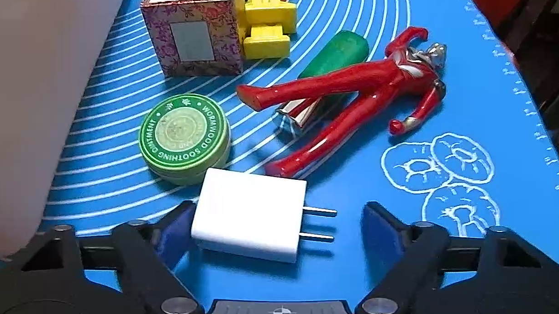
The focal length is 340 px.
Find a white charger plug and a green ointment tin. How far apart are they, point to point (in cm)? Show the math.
White charger plug: pixel (250, 226), depth ≈ 14.0 cm
Green ointment tin: pixel (184, 144), depth ≈ 16.9 cm
Difference across the image ≈ 4.9 cm
Depth difference = 16.9 - 14.0 = 2.9 cm
Straight-line distance = sqrt(difference across the image^2 + depth difference^2) = sqrt(4.9^2 + 2.9^2) = 5.7 cm
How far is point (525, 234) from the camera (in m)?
0.154
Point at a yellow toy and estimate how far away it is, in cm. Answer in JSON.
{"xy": [266, 10], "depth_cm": 22.5}
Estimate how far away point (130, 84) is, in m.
0.219
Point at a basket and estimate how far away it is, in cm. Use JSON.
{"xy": [10, 37], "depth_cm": 12.2}
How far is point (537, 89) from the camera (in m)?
0.655
